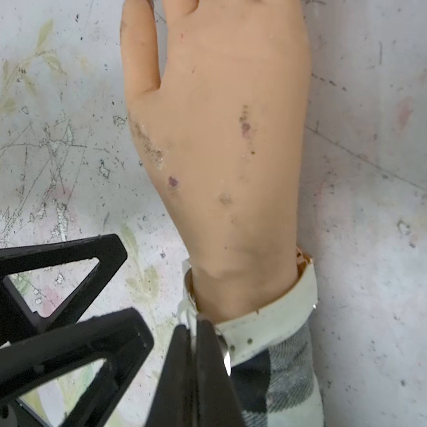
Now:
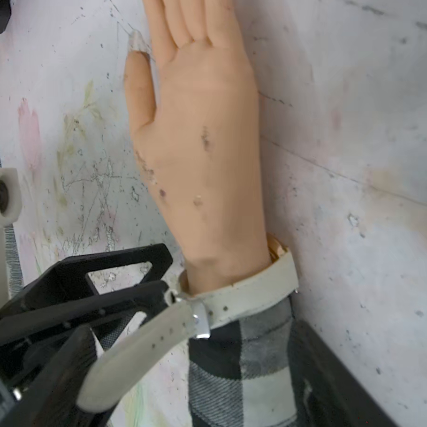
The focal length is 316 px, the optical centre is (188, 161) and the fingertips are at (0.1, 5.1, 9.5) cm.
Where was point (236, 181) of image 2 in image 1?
[279, 177]
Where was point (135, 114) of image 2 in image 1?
[134, 75]
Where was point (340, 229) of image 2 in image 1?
[385, 235]
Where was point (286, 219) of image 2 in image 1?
[315, 218]
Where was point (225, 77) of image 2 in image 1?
[278, 45]
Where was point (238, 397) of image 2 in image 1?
out of view
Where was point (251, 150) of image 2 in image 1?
[296, 139]
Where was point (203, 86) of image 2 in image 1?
[245, 52]
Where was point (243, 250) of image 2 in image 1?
[276, 264]
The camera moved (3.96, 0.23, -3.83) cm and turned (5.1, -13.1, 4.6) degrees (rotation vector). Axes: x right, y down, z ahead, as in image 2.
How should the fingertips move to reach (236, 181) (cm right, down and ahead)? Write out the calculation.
Same point in image 1: (279, 177)
Lens distortion: small
With the camera's turn undone = (279, 177) rotated by (-5.1, 13.1, -4.6) degrees = (368, 197)
Parallax in x = 368 − 236 = 132 px
Pixels from centre = 368 − 188 = 180 px
Depth = (focal length × move right − pixels from centre × move ahead) ÷ parallax = (316 × 3.96 − 180 × (-3.83)) ÷ 132 = (1251.36 − (-689.4)) ÷ 132 = 1940.76 ÷ 132 = 14.7 cm
Right of the camera = (x − centre x) × depth ÷ focal length = (236 − 188) × 14.7 ÷ 316 = 2.2 cm
Down from the camera = (y − centre y) × depth ÷ focal length = (181 − 161) × 14.7 ÷ 316 = 0.9 cm
Offset = (right, down, depth) − fingertips = (2.2, 0.9, 14.7) − (0.1, 5.1, 9.5) = (2.1, -4.2, 5.2) cm
Would closing now pinch that exact spot? no
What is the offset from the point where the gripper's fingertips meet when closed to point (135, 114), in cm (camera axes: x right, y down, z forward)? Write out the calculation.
Same point in image 1: (134, 75)
Lens distortion: small
With the camera's turn undone = (134, 75) rotated by (-5.1, 13.1, -4.6) degrees = (202, 107)
Parallax in x = 202 − 135 = 67 px
Pixels from centre = 202 − 188 = 14 px
Depth = (focal length × move right − pixels from centre × move ahead) ÷ parallax = (316 × 3.96 − 14 × (-3.83)) ÷ 67 = (1251.36 − (-53.62)) ÷ 67 = 1304.98 ÷ 67 = 19.5 cm
Right of the camera ≈ -3.3 cm
Down from the camera ≈ -2.7 cm
Offset = (right, down, depth) − fingertips = (-3.3, -2.7, 19.5) − (0.1, 5.1, 9.5) = (-3.4, -7.8, 10.0) cm
Would closing now pinch that exact spot? no
